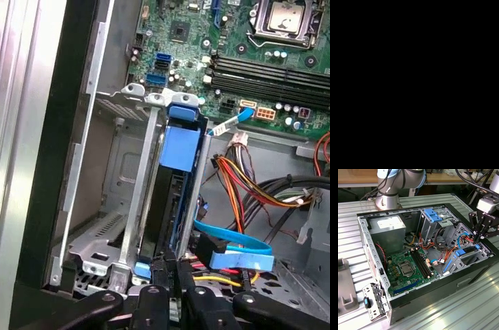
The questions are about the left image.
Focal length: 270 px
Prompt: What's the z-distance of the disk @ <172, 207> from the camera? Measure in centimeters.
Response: 18.2 centimetres.

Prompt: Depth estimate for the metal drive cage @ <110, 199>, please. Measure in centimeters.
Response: 33.7 centimetres.

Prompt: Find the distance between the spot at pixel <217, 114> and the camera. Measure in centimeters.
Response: 31.2 centimetres.

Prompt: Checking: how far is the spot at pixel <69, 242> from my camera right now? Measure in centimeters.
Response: 20.4 centimetres.

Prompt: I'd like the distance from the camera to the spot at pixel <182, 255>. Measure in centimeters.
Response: 18.7 centimetres.

